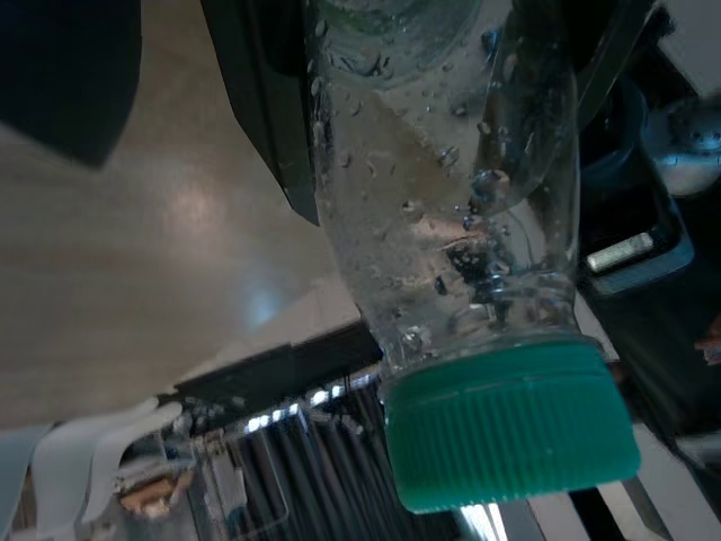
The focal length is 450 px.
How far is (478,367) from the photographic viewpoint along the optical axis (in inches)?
2.45

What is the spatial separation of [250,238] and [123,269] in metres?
0.102

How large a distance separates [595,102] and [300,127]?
4.7cm

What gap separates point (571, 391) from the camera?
57 mm

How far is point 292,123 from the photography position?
7.3cm

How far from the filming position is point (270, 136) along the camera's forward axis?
74 mm

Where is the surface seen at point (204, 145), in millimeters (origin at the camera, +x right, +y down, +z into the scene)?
(-94, -79, 270)

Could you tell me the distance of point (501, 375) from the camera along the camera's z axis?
0.200ft

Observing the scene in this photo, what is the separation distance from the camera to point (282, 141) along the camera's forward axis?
0.075 m

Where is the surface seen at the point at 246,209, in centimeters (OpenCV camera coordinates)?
(-8.9, -5.2, 34.6)

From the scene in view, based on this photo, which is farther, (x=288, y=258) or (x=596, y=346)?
(x=288, y=258)

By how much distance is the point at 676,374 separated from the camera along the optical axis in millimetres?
912

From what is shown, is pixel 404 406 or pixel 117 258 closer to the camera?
pixel 404 406

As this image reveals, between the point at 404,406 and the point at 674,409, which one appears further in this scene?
the point at 674,409

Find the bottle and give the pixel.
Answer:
(451, 215)

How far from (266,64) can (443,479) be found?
0.063 m

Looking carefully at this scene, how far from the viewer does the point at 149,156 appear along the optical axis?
0.260 meters
